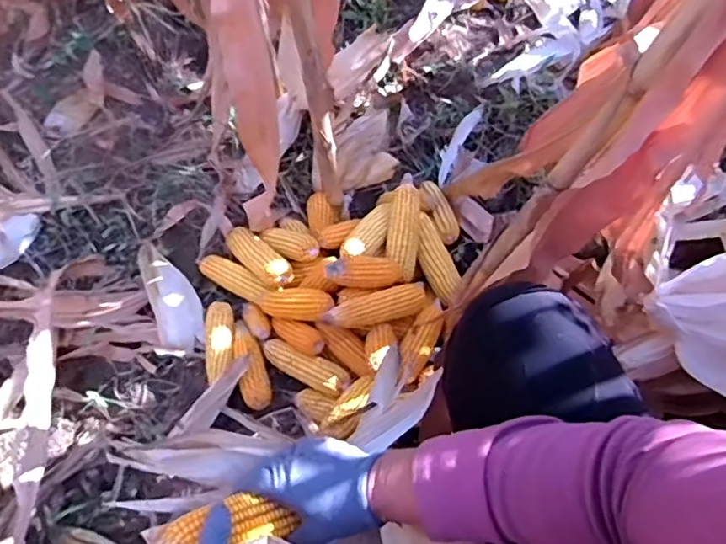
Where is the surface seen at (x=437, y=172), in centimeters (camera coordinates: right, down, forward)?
(14.9, -19.9, 116.7)

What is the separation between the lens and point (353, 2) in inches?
53.14

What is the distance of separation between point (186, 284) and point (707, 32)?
0.877 metres

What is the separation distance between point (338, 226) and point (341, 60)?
0.309m

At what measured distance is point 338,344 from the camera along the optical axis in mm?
939

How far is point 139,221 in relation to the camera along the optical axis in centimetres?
118.6

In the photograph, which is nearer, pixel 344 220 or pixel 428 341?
pixel 428 341

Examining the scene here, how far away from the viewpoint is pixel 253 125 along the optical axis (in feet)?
2.497

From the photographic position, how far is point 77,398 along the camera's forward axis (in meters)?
1.092

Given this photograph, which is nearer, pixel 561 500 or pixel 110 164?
pixel 561 500

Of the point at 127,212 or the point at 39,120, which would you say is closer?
the point at 127,212

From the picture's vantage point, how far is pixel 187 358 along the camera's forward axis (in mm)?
1025

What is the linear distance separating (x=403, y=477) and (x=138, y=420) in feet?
2.268

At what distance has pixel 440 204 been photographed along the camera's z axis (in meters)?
1.077

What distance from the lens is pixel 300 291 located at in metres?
0.966

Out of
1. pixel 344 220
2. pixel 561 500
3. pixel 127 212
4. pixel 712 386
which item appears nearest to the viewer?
pixel 561 500

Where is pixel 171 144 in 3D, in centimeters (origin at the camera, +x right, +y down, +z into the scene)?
(-41.1, -27.4, 125.5)

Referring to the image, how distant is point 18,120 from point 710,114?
146.4 cm

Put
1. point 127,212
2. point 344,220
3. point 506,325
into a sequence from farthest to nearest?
1. point 127,212
2. point 344,220
3. point 506,325

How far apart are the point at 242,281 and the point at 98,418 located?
0.374m

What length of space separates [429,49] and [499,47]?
0.527 ft

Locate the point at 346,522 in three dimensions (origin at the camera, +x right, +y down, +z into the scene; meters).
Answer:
(-0.014, 0.216, 0.504)

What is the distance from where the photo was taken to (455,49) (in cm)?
126.7
